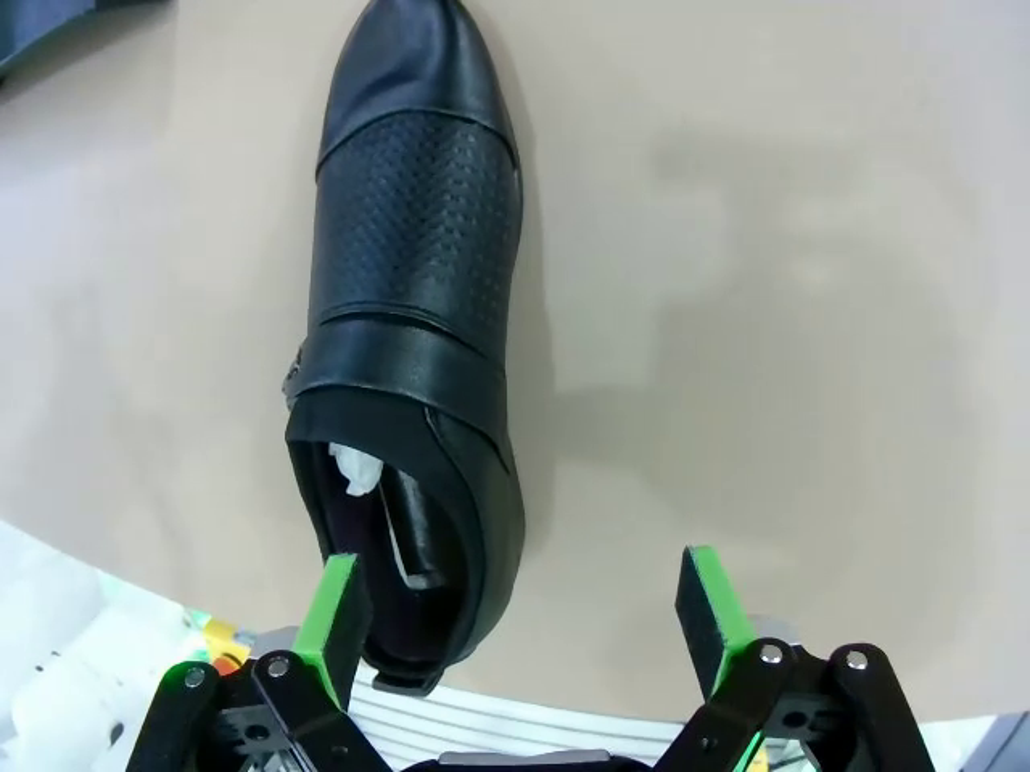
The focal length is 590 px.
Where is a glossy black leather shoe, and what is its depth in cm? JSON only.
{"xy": [395, 378], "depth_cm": 17.2}
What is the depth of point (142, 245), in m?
0.280
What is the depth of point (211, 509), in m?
0.326
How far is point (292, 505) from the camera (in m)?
0.307
